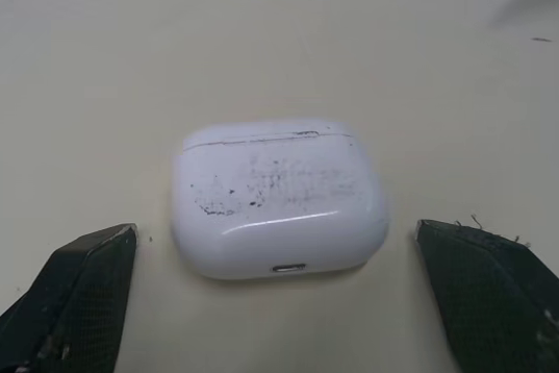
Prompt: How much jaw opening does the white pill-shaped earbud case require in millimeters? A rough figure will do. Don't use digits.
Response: forty-seven millimetres

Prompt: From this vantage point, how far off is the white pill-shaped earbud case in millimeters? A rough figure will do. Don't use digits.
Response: eighty-nine millimetres

